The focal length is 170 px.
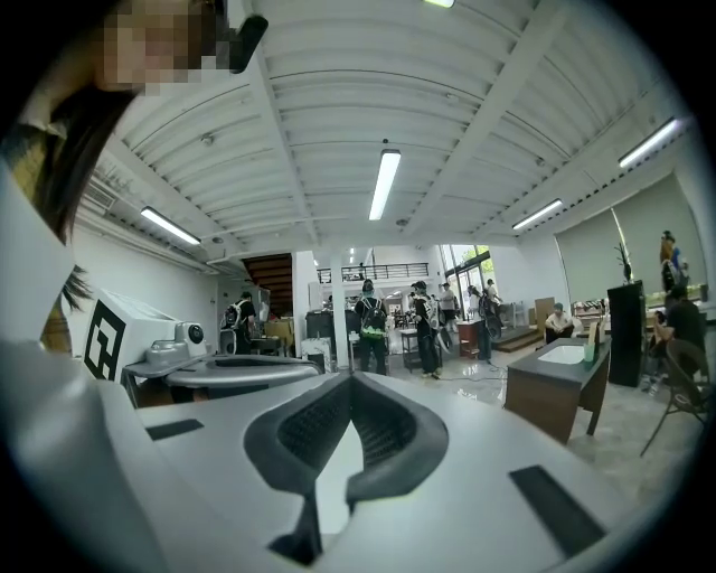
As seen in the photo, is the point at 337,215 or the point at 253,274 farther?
the point at 253,274

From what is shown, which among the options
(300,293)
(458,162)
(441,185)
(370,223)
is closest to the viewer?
(458,162)

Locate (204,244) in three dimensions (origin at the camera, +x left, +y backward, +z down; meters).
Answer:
(2.990, -2.658, -0.926)

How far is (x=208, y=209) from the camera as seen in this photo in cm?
194.5

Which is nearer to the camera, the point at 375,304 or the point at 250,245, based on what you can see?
the point at 375,304

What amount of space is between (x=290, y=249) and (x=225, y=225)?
1.287 metres

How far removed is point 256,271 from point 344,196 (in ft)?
9.830

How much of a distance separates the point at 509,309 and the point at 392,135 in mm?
5227

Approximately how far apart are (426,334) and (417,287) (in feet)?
2.504

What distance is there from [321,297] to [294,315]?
1.388 meters

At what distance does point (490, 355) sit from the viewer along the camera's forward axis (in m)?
2.595

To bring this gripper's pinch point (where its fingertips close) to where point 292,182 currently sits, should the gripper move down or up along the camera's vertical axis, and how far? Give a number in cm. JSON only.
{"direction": "up", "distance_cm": 127.9}

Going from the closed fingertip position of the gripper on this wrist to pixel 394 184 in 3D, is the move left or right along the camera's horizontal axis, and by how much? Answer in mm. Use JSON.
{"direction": "right", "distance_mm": 552}

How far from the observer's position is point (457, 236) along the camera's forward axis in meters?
3.508

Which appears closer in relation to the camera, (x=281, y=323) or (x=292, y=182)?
(x=292, y=182)

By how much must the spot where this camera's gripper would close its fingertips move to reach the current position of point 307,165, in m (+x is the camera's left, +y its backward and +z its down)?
(0.521, -1.504, -1.469)

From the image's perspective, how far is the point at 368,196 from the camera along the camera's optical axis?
2.271 meters

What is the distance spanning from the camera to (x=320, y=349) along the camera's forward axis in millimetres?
2584

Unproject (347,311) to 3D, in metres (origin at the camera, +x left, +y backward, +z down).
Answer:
(0.138, -3.415, 0.426)

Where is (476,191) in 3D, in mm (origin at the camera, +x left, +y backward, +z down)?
(-1914, -2093, -1554)

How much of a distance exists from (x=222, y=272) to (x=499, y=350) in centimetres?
696.4

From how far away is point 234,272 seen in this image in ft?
13.139

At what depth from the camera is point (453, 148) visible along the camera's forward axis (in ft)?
4.568

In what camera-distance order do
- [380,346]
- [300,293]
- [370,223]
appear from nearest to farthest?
[380,346]
[370,223]
[300,293]

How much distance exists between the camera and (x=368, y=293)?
2.674m

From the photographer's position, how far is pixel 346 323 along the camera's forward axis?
10.585 feet

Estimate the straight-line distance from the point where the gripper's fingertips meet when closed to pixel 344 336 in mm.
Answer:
3050
